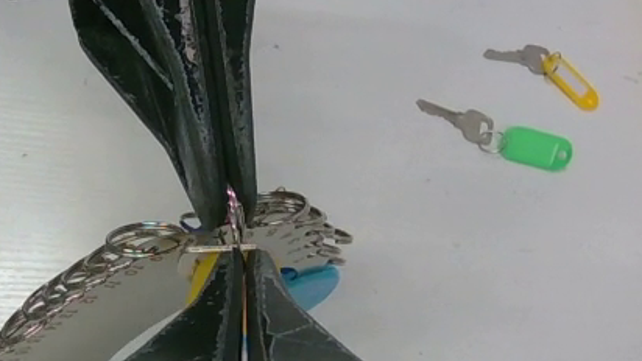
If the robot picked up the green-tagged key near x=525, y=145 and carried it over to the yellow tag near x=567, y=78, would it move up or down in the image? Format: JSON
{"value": "up"}
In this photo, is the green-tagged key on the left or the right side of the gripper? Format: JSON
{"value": "right"}
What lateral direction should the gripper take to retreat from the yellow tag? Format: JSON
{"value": "left"}
